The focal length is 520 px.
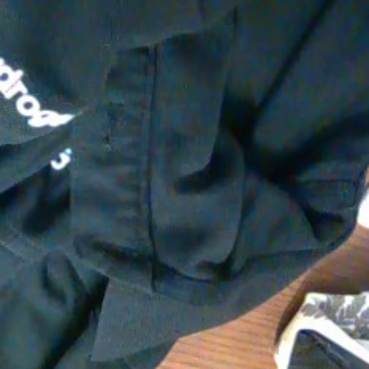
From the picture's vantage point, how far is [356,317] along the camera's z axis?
26.7 centimetres

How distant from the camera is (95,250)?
18.9 centimetres

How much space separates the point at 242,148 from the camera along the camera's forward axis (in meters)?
0.210

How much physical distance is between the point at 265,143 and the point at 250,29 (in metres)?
0.043

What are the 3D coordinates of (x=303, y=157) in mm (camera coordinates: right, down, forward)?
(44, -10, 211)

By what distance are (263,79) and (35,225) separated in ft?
0.340

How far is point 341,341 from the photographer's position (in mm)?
252

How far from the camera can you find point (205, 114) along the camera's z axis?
0.186 m

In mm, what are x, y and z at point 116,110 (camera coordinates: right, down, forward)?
(-24, -26, 181)

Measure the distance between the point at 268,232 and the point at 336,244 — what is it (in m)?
0.030

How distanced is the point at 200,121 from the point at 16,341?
13.0cm

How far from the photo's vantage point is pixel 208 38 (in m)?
0.187

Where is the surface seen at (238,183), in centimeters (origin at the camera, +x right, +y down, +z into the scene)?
(1.8, -0.1, 18.9)

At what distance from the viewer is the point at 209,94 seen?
0.188m

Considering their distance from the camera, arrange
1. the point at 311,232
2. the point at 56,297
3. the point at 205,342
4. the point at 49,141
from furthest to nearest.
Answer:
the point at 205,342 → the point at 56,297 → the point at 311,232 → the point at 49,141

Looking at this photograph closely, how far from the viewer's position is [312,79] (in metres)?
0.208

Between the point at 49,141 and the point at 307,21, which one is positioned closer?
the point at 49,141

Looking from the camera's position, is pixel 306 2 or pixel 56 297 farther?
pixel 56 297

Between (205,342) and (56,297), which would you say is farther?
(205,342)

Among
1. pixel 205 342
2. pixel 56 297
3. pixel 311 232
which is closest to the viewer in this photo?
pixel 311 232

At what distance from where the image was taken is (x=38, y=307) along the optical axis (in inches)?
8.85

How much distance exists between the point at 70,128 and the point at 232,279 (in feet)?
0.261

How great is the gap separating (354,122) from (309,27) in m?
0.040
